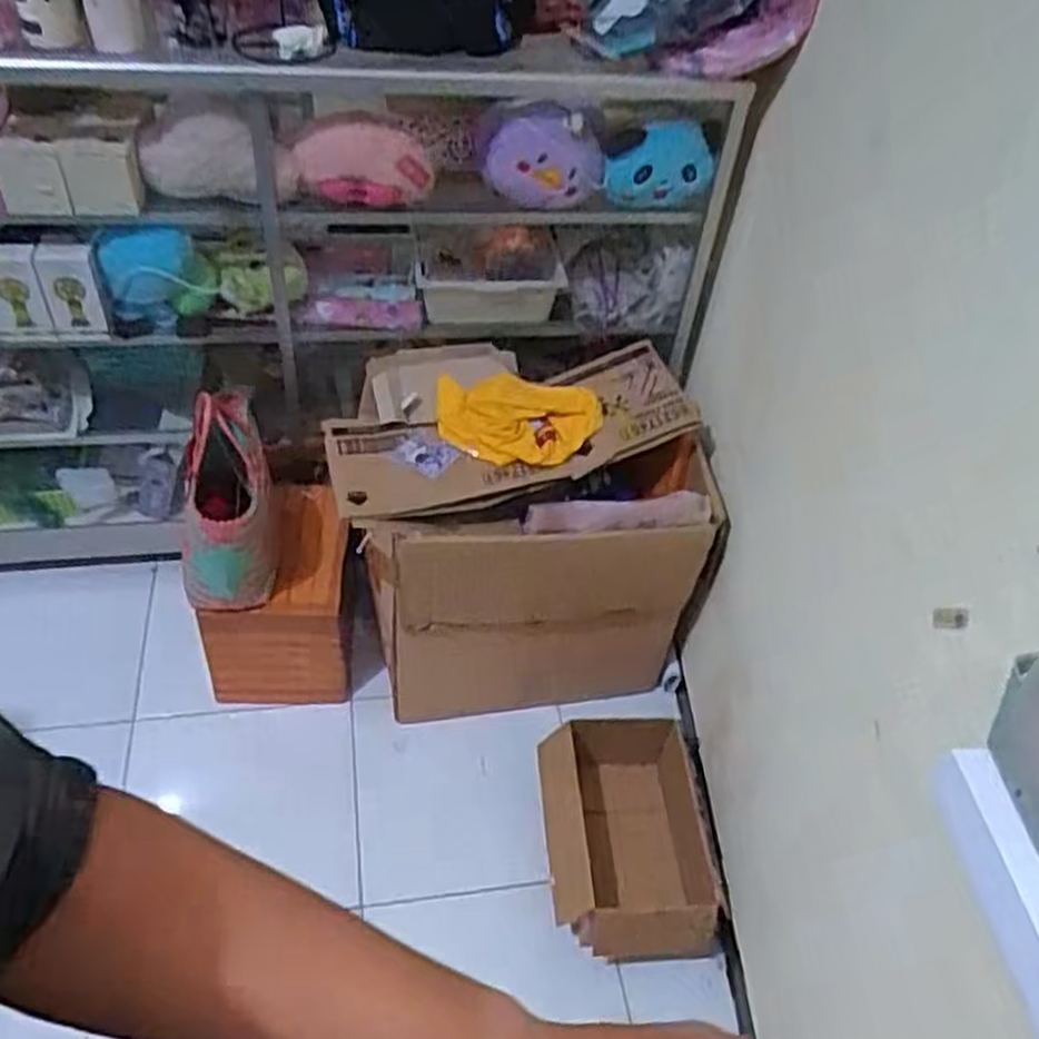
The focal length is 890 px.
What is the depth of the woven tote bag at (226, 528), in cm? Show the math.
Endpoints: (229, 391), (229, 610)
Physical span ≈ 36.8 cm
Apparent span = 610 - 391 = 219 px
Depth = focal length * physical span / apparent span = 890 * 36.8 / 219 = 149.6 cm
